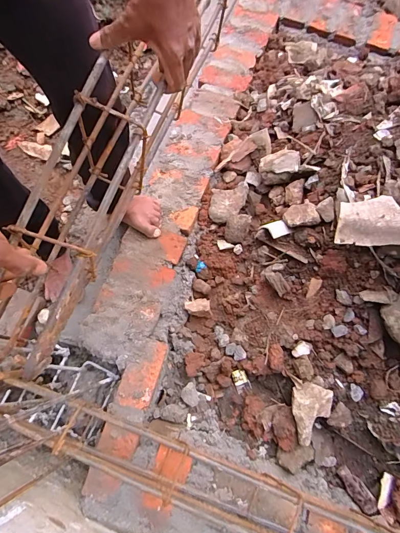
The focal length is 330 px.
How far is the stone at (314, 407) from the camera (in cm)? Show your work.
Edges: (308, 381), (308, 446)
Actual size ≈ 14.7 cm
Size in the image = 446 - 381 = 65 px
Depth = focal length × actual size / size in the image = 330 × 14.7 / 65 = 74.6 cm
